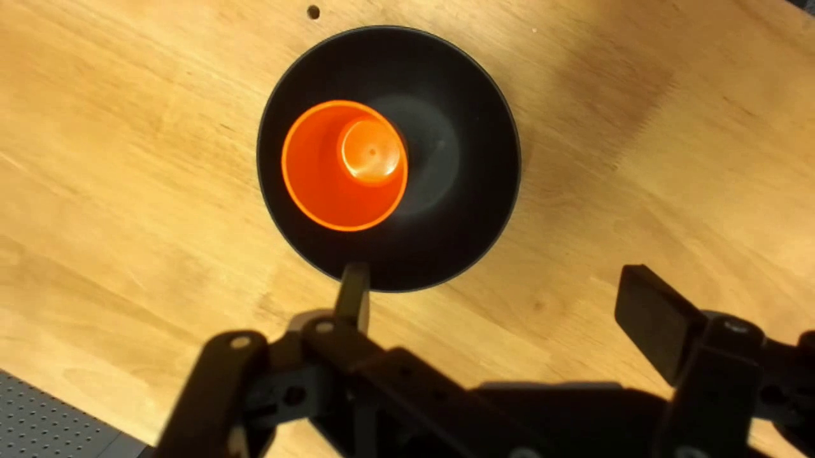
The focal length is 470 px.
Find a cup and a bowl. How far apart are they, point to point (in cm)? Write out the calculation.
Cup: at (319, 175), depth ≈ 33.1 cm
Bowl: at (474, 159), depth ≈ 34.1 cm
Gap across the image ≈ 11.2 cm
Depth gap = 34.1 − 33.1 = 1.0 cm
Straight-line distance = √(gap across the image² + depth gap²) = √(11.2² + 1.0²) = 11.2 cm
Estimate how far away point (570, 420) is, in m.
0.087
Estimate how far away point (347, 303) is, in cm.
12.9
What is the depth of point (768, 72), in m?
0.314
